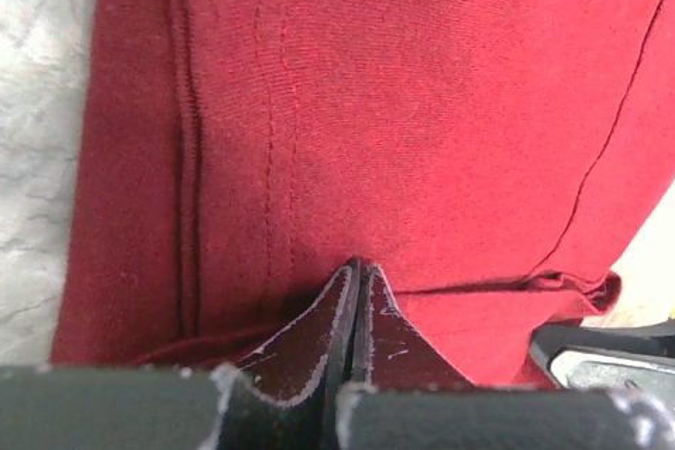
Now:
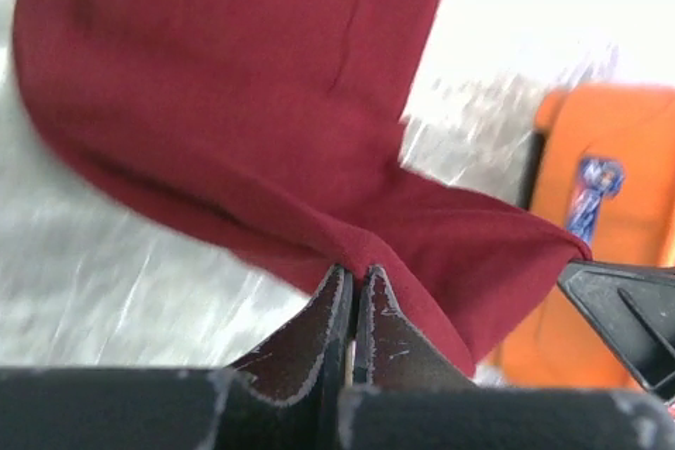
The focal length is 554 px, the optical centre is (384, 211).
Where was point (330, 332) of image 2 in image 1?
on the gripper
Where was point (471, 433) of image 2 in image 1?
on the gripper
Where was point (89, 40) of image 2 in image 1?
hidden
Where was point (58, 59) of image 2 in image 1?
out of view
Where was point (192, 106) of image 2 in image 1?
out of view
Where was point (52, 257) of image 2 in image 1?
out of view
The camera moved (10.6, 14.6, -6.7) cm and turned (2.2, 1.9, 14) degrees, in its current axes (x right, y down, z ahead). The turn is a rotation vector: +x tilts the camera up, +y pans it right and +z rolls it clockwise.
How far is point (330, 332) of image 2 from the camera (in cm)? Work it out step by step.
Match in image 1: it moves with the camera, so can't triangulate
Depth by eye: about 9.6 cm
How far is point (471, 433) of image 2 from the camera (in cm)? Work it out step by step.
Match in image 1: it moves with the camera, so can't triangulate
Depth by eye: about 3.1 cm
